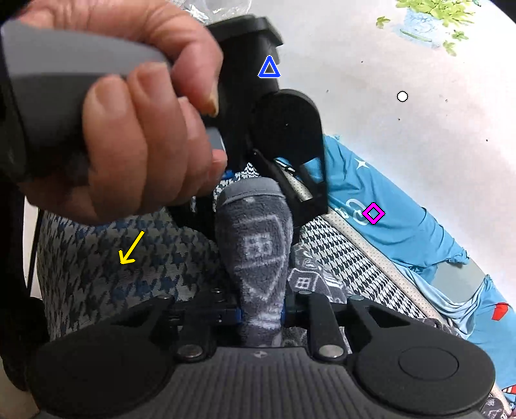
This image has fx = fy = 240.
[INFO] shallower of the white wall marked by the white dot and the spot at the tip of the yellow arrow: the spot at the tip of the yellow arrow
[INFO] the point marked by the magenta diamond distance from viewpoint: 53.3 cm
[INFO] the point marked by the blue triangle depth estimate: 10.8 cm
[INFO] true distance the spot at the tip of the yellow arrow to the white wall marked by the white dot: 77.8 cm
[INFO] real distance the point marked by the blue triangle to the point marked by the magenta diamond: 50.5 cm
